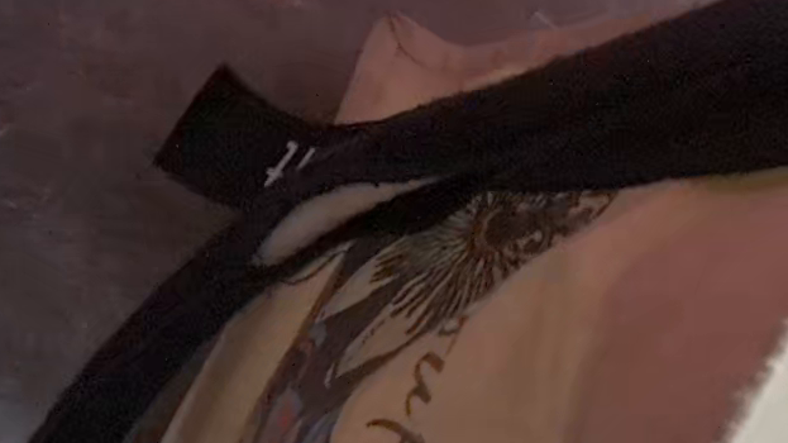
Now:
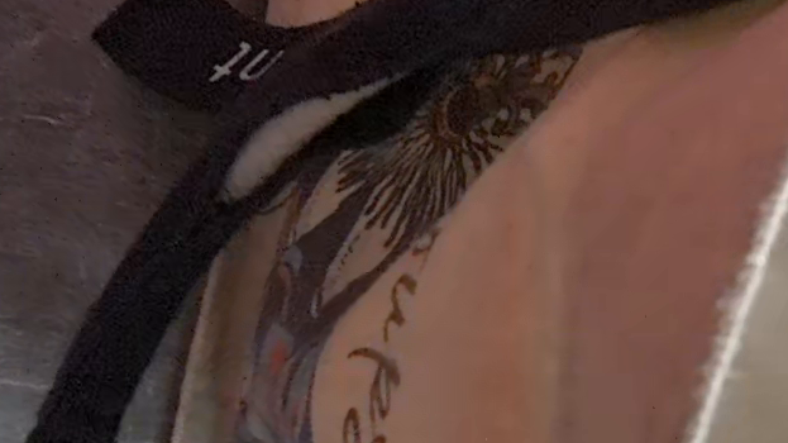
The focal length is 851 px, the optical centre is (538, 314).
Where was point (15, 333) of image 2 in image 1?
out of view
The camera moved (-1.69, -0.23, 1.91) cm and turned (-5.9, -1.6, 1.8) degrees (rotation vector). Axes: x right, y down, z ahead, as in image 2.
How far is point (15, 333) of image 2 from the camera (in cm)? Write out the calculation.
Same point in image 1: out of view, so can't triangulate
Depth ≈ 22.4 cm
